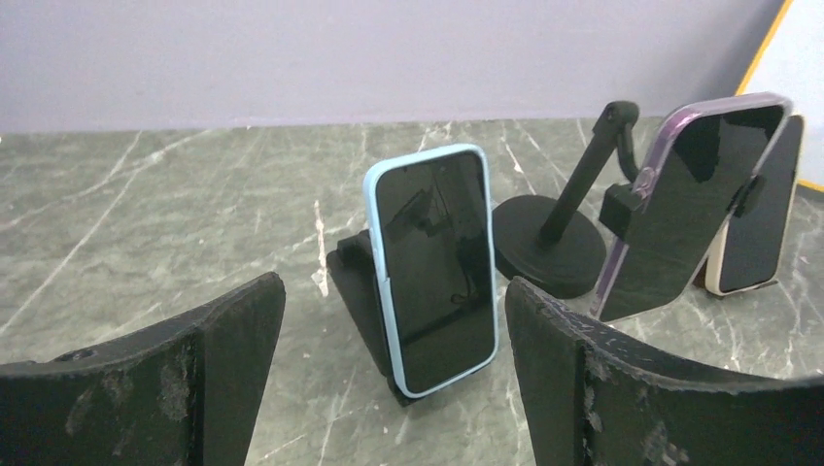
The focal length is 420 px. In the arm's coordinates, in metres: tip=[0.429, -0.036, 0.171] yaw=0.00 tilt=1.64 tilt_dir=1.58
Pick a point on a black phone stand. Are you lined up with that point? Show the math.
Black phone stand: pixel (350, 261)
Going straight down, the gripper lands at: (373, 433)
Offset right in the picture ≈ -0.029 m
Offset up in the picture ≈ 0.126 m
Picture right, in the arm's axes = (cos(yaw), sin(yaw)) = (cos(0.00), sin(0.00)) = (1.000, 0.000)
Picture up, in the arm's axes = (-sin(yaw), cos(yaw)) = (0.000, 1.000)
Move = offset right * picture right + offset up * picture up = -0.029 * (1.000, 0.000) + 0.126 * (0.000, 1.000) = (-0.029, 0.126) m
Target = tip + move = (0.429, -0.036) + (-0.029, 0.126) = (0.400, 0.090) m
Distance to move = sqrt((-0.029)^2 + 0.126^2) = 0.129 m
Lined up (within 0.02 m)? 0.129 >= 0.02, so no
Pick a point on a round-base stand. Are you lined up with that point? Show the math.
Round-base stand: pixel (559, 266)
Going straight down, the gripper lands at: (373, 433)
Offset right in the picture ≈ 0.148 m
Offset up in the picture ≈ 0.137 m
Picture right, in the arm's axes = (cos(yaw), sin(yaw)) = (cos(0.00), sin(0.00)) = (1.000, 0.000)
Picture up, in the arm's axes = (-sin(yaw), cos(yaw)) = (0.000, 1.000)
Move = offset right * picture right + offset up * picture up = 0.148 * (1.000, 0.000) + 0.137 * (0.000, 1.000) = (0.148, 0.137) m
Target = tip + move = (0.429, -0.036) + (0.148, 0.137) = (0.577, 0.101) m
Distance to move = sqrt(0.148^2 + 0.137^2) = 0.202 m
Lined up (within 0.02 m)? 0.202 >= 0.02, so no
